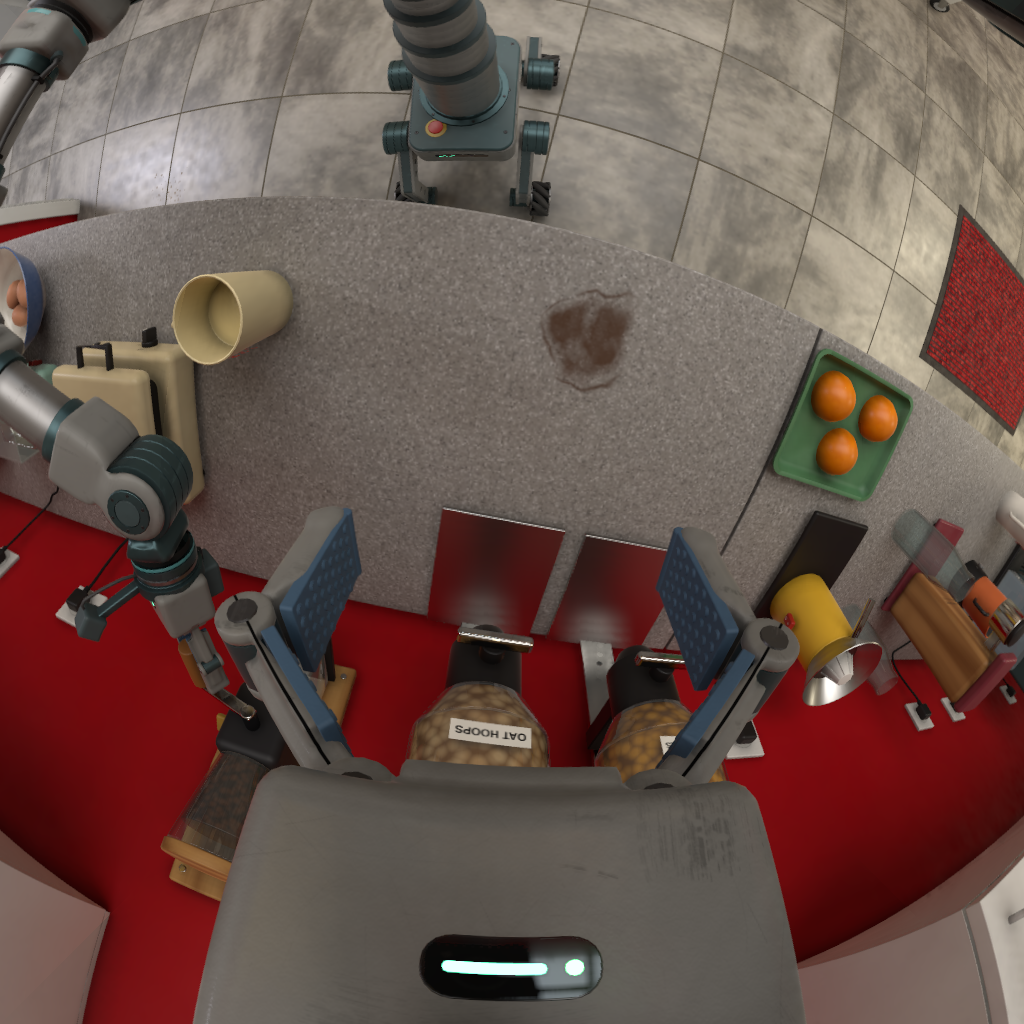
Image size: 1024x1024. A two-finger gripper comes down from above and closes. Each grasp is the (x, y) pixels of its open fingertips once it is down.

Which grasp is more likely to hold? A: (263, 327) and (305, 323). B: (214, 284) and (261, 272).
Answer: B

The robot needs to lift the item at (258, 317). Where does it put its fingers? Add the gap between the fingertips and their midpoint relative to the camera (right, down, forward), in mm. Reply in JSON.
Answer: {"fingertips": [[235, 304], [252, 263]], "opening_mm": 50, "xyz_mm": [-282, -240, 372]}

